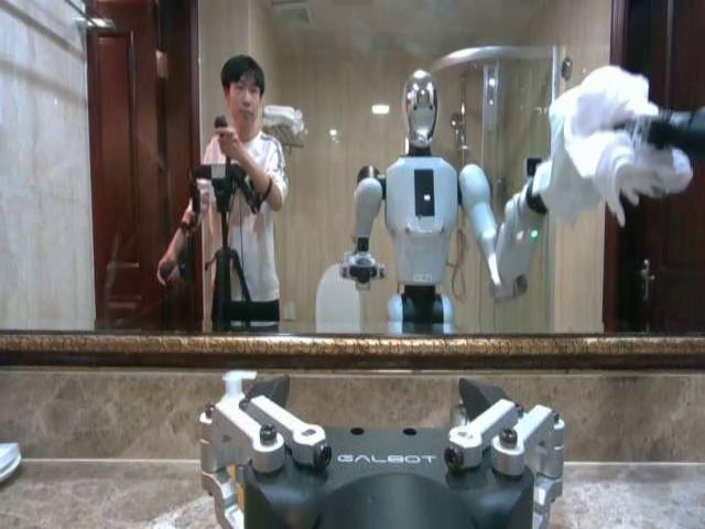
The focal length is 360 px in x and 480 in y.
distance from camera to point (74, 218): 119.2 cm
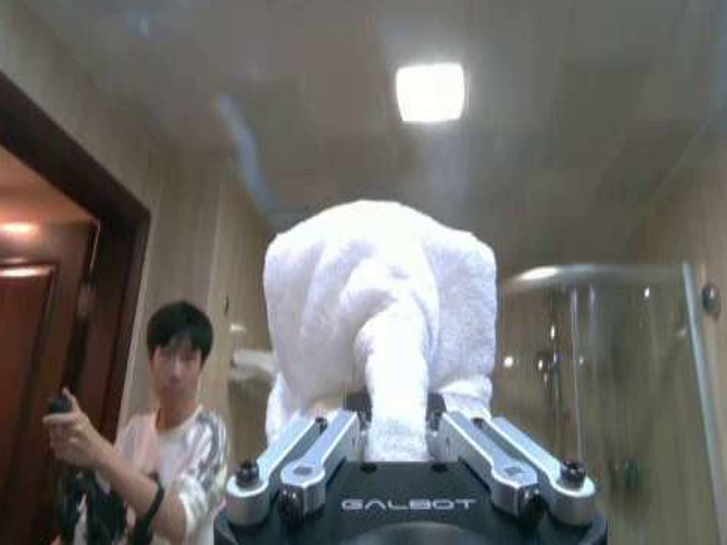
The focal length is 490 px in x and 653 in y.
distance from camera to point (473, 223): 254.0 cm
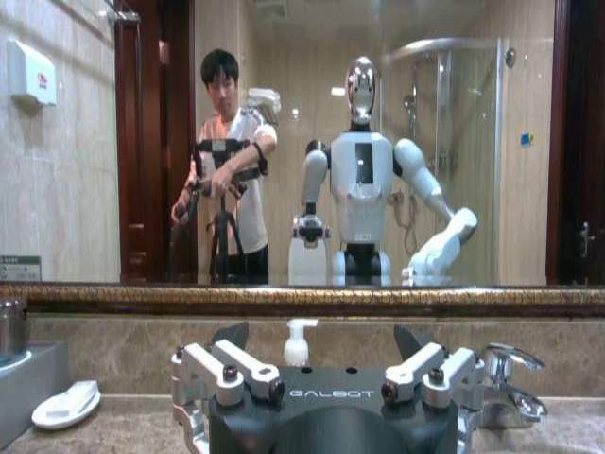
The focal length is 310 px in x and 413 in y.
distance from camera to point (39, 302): 63.7 cm
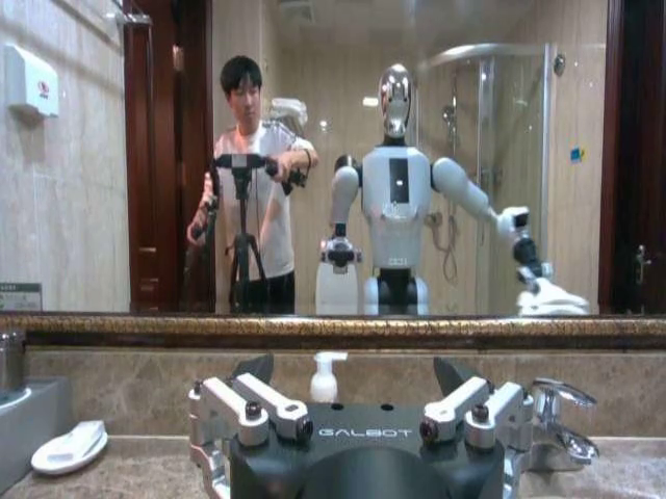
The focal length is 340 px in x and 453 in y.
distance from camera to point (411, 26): 276.2 cm
